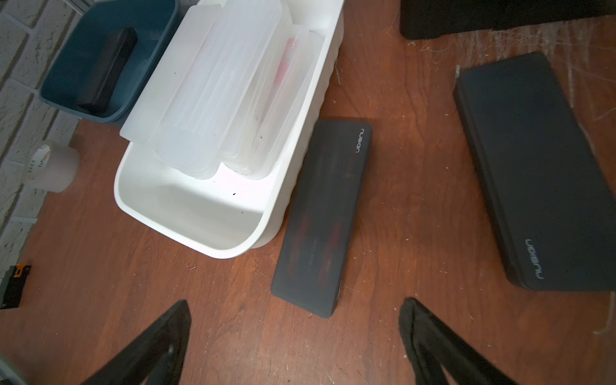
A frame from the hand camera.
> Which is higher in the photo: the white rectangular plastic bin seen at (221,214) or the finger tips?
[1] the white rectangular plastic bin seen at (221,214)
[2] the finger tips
[1] the white rectangular plastic bin seen at (221,214)
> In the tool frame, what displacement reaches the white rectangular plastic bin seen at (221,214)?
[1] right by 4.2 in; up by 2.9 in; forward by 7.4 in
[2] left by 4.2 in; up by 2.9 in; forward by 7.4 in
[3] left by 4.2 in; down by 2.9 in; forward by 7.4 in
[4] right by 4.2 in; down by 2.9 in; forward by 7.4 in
[3] left by 4.2 in; down by 2.9 in; forward by 7.4 in
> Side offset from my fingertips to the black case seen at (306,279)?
Right by 0.3 in.
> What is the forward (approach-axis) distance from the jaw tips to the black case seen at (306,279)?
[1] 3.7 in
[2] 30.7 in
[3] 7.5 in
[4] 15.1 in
[1] 3.7 in
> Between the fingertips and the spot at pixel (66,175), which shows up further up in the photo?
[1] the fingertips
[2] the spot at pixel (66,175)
[2] the spot at pixel (66,175)
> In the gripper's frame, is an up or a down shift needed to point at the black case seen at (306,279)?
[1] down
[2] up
[1] down
